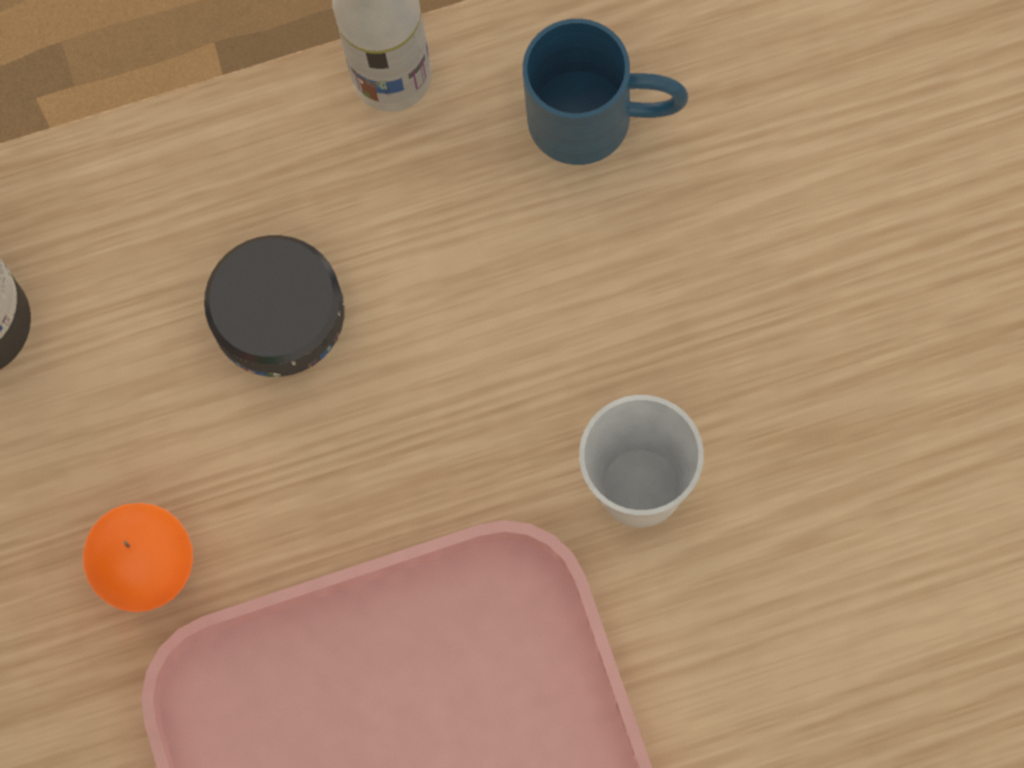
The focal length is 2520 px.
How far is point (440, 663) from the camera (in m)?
1.527
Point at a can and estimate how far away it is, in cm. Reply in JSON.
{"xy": [274, 305], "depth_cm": 156.3}
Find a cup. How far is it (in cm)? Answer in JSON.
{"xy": [641, 458], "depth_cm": 155.7}
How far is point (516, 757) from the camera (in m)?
1.509
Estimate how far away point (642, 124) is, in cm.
162.3
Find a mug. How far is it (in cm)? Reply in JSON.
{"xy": [584, 84], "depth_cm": 162.9}
